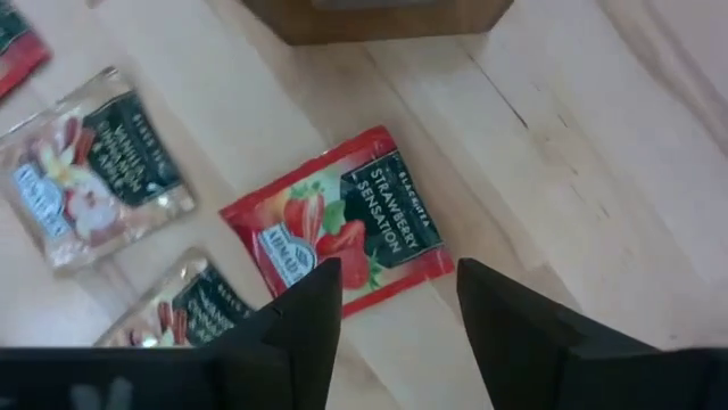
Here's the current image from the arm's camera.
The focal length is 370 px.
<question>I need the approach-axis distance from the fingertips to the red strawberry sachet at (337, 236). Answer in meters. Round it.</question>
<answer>Approximately 0.04 m.</answer>
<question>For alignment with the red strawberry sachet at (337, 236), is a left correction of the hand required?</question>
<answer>Yes.</answer>
